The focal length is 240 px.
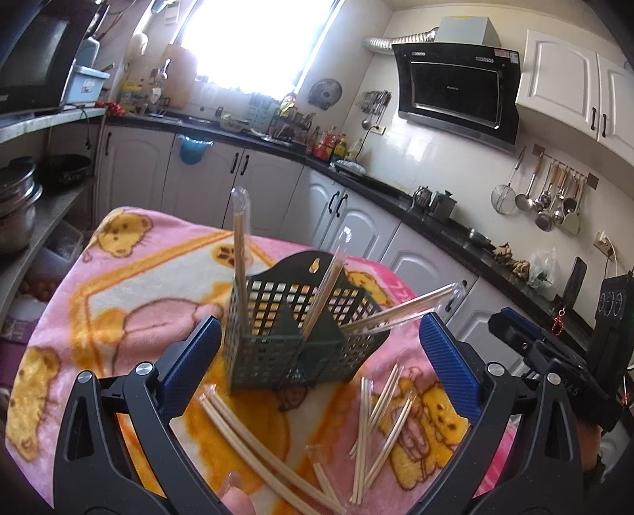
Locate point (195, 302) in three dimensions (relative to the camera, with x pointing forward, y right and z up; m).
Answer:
(0.335, -0.185, -0.076)

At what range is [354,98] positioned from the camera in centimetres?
192.1

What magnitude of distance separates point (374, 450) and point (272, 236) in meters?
1.560

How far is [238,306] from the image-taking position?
209 mm

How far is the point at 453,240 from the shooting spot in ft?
2.433

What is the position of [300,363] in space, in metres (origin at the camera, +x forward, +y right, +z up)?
(0.260, -0.018, -0.128)

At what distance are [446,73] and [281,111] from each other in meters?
1.235

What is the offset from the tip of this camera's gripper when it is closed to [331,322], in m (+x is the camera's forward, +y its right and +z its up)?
(0.139, 0.017, -0.045)

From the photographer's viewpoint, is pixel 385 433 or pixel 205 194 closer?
pixel 385 433

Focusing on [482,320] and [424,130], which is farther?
[424,130]

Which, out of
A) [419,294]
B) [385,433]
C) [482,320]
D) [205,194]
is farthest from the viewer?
[205,194]

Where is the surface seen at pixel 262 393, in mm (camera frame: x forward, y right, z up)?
(249, -64, -167)

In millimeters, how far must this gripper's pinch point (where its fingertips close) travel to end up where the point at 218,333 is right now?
53

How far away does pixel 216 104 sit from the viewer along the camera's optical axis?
145.5cm

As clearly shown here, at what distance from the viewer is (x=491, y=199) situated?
106.8 cm

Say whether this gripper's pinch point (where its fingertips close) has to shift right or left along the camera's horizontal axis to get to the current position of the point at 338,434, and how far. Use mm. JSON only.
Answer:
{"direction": "right", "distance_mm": 27}

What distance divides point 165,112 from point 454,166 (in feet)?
6.302

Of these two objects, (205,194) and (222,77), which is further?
(222,77)

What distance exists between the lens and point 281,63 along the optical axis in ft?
5.087

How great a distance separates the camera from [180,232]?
1.590 feet

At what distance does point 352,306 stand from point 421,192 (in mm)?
1134

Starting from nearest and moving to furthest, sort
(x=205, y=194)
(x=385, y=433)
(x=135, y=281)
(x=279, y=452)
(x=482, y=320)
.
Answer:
(x=279, y=452), (x=385, y=433), (x=135, y=281), (x=482, y=320), (x=205, y=194)

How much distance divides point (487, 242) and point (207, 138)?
4.972 feet

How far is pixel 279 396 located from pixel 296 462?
8.8 centimetres

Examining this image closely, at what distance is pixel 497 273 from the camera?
23.87 inches

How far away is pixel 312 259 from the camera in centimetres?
26.8

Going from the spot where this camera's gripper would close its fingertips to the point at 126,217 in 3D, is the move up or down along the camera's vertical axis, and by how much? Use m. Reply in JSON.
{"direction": "up", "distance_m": 0.112}
